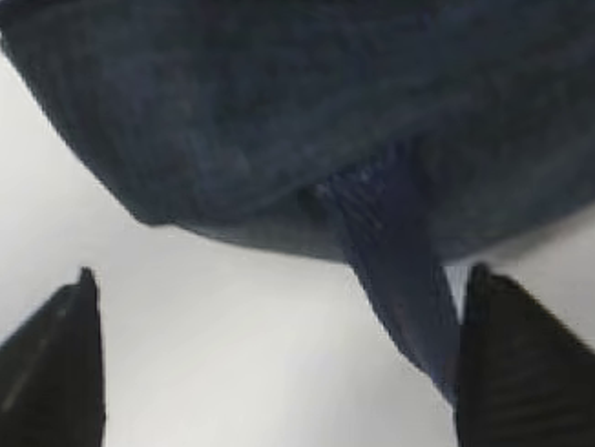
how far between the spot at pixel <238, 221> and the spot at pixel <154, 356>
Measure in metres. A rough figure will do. That's roughly 0.14 m.
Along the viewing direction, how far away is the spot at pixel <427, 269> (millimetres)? That's 165 mm.
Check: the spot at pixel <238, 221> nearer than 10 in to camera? Yes.
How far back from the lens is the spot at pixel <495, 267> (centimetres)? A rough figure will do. The camera is 30 cm from the spot at pixel <495, 267>.
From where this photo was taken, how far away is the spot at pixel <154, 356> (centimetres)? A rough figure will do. Its depth is about 29 cm.
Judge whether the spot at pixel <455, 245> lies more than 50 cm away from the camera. No.
